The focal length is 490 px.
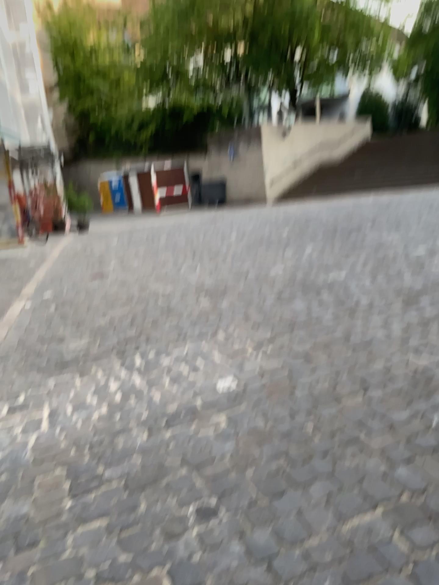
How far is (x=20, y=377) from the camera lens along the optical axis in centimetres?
386

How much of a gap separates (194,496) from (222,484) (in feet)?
0.43

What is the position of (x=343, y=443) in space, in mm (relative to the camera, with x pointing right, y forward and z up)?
(585, 2344, -728)

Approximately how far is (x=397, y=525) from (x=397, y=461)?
1.25 feet

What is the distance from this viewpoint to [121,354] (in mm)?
4094

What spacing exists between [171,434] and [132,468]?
1.03 feet

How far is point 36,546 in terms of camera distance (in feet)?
6.60

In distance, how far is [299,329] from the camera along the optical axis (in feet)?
13.4

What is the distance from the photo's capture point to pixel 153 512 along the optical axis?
6.91 ft

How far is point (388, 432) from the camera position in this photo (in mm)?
2377

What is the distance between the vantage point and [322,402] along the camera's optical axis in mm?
2732

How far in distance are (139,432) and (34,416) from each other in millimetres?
834

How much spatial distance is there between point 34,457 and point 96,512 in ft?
2.24

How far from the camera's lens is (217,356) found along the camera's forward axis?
12.0ft

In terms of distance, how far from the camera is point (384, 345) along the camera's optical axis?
3.40 meters

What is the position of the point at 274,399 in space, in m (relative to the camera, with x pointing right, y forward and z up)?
(0.31, 2.84, -0.63)

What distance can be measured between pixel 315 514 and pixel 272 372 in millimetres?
1322

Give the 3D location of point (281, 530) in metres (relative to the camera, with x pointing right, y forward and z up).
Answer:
(0.23, 1.88, -0.92)
